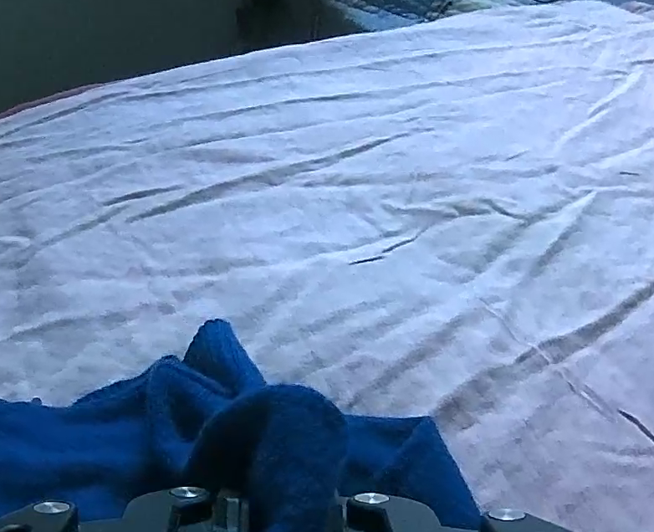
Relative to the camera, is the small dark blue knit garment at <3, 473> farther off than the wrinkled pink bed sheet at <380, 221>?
no
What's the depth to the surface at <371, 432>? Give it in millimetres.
about 213 mm
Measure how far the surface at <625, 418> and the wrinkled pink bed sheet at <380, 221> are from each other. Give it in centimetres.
about 15.9 cm
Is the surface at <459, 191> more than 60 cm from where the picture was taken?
no
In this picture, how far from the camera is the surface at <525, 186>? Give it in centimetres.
about 34.1 cm
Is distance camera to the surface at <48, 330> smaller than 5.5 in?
no
